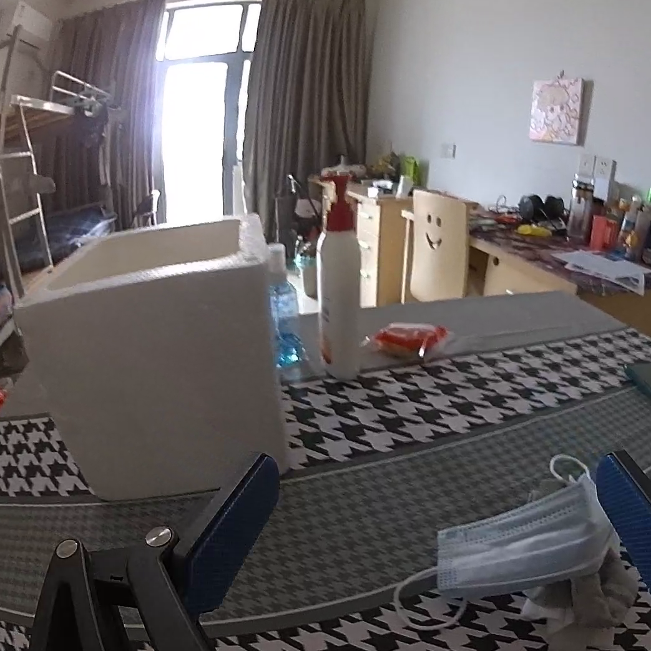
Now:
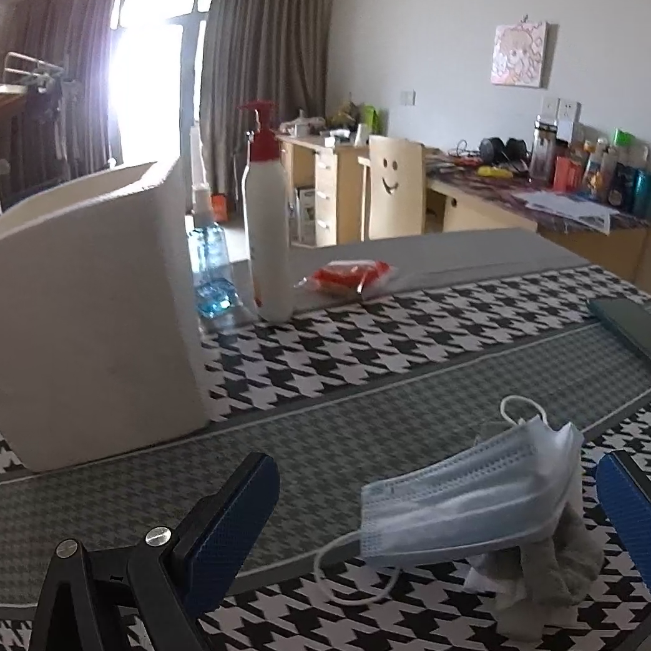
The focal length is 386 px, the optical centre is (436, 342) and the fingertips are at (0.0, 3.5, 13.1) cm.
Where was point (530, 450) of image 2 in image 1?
[585, 503]
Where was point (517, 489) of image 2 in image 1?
[573, 533]
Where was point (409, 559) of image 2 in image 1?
[478, 591]
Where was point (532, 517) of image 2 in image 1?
[583, 556]
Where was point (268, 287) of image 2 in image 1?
[339, 348]
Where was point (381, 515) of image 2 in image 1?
[456, 555]
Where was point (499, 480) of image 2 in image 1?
[558, 526]
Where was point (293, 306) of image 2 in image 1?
[359, 365]
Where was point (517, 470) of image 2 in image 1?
[574, 518]
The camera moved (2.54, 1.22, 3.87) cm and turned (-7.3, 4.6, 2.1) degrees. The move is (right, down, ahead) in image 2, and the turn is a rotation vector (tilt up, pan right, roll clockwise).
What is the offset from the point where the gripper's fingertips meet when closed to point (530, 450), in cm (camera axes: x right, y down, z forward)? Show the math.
Match in image 1: (585, 503)
Lens distortion: too large to triangulate
Depth ≈ 14.5 cm
Right of the camera ≈ 3.7 cm
Down from the camera ≈ 4.3 cm
Offset = (right, down, depth) − fingertips = (3.7, 4.3, 14.5) − (0.0, 3.5, 13.1) = (3.7, 0.8, 1.4) cm
Would the fingertips close on that exact spot? maybe
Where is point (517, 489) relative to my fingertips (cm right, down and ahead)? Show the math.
Match in image 1: (573, 533)
Lens distortion: too large to triangulate
Depth ≈ 14.2 cm
Right of the camera ≈ 3.2 cm
Down from the camera ≈ 5.8 cm
Offset = (right, down, depth) − fingertips = (3.2, 5.8, 14.2) − (0.0, 3.5, 13.1) = (3.2, 2.3, 1.1) cm
Would the fingertips close on that exact spot? no
